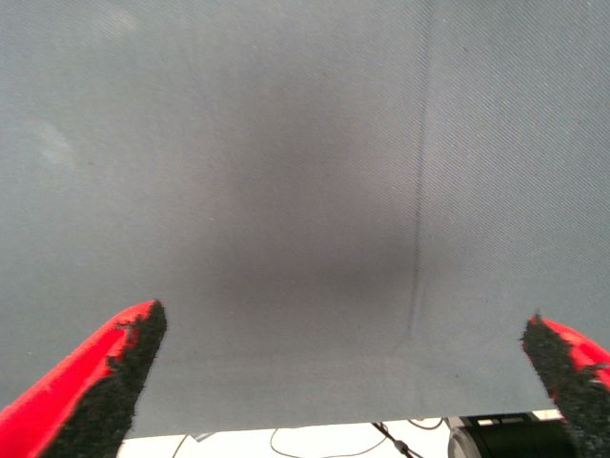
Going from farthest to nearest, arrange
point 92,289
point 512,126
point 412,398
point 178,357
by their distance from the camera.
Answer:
1. point 412,398
2. point 178,357
3. point 92,289
4. point 512,126

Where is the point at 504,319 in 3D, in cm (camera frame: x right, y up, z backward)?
(11.5, -5.1, -22.0)

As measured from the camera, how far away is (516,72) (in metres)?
0.167

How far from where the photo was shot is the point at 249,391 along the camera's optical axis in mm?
232

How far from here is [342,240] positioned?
19.5 centimetres

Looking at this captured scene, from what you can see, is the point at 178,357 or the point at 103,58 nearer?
the point at 103,58

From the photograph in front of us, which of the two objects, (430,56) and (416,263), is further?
(416,263)

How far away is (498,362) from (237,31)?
0.774 ft

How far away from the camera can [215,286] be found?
0.201 metres

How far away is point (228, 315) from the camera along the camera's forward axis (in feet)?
0.687

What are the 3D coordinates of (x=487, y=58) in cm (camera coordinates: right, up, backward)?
(7.8, 7.8, -16.4)

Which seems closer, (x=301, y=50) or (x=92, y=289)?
(x=301, y=50)

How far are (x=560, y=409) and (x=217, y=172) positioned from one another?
0.506 ft

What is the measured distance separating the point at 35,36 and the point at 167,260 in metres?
0.111

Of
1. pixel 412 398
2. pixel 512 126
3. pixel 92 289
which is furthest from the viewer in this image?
pixel 412 398

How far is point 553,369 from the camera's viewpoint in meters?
0.084

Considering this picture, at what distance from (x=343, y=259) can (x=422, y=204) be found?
4.9 cm

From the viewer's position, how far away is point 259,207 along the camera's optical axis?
185 mm

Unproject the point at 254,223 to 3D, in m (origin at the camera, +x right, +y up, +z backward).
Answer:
(-0.028, 0.005, -0.188)

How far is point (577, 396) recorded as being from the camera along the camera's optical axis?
7.7cm

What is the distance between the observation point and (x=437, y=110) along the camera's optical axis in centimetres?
17.1

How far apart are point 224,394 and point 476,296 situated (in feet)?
0.537

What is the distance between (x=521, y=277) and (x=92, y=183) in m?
0.231
